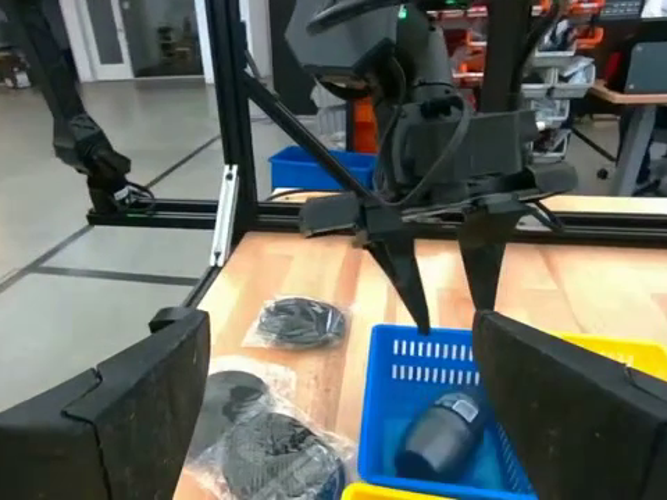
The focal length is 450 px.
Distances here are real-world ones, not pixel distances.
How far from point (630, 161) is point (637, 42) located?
71.7cm

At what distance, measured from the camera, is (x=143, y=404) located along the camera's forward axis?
68 millimetres

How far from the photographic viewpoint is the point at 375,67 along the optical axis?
254 millimetres

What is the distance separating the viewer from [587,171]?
3.17 m

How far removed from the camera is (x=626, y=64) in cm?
189.8

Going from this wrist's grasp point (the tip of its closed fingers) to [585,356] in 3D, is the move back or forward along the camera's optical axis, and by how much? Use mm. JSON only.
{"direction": "back", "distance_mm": 27}

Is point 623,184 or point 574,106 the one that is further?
point 623,184

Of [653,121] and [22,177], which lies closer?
[653,121]

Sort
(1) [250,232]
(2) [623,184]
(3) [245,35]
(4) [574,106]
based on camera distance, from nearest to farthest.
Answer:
(3) [245,35], (1) [250,232], (4) [574,106], (2) [623,184]

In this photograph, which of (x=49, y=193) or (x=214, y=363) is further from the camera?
(x=49, y=193)

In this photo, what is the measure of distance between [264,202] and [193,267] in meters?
1.57

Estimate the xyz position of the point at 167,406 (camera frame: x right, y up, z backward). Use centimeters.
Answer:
(-3.0, -2.8, -7.7)

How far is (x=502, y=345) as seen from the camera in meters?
0.10

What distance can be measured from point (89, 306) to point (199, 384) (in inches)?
82.72

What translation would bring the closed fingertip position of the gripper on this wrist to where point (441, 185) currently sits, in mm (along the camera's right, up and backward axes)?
(65, 59, -178)

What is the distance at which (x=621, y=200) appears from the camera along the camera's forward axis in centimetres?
76.3

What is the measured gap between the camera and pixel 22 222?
2673 millimetres

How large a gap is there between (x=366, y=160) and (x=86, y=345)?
1.58 meters

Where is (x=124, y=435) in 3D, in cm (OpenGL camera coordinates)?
(-3.0, -2.7, -6.2)

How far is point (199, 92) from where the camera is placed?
529.1 centimetres

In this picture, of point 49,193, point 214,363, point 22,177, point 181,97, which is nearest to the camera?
point 214,363

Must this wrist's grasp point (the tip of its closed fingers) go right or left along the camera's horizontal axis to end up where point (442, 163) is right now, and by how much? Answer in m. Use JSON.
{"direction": "right", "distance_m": 0.061}

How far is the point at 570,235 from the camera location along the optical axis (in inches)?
25.09

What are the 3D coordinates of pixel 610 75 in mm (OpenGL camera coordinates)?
(1163, 736, -1989)

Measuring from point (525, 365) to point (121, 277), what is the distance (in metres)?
2.30

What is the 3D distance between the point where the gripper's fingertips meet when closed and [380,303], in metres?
0.42

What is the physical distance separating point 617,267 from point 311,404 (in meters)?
0.44
